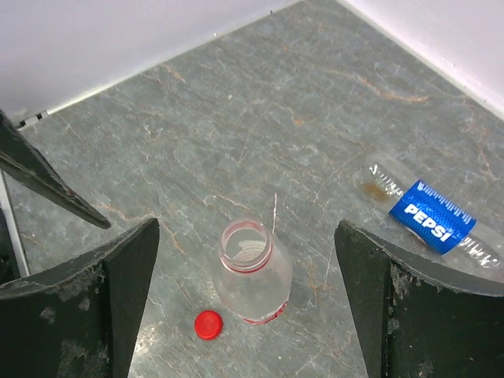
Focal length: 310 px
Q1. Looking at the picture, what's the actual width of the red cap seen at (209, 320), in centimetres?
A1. Best guess: 3.2 centimetres.

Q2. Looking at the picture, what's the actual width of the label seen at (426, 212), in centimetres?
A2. Best guess: 5.4 centimetres.

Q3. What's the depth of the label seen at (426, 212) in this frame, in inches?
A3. 14.0 inches or so.

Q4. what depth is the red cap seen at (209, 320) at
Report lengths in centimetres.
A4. It's roughly 35.2 centimetres from the lens.

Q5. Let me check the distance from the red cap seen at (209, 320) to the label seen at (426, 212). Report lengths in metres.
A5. About 0.280 metres apart.

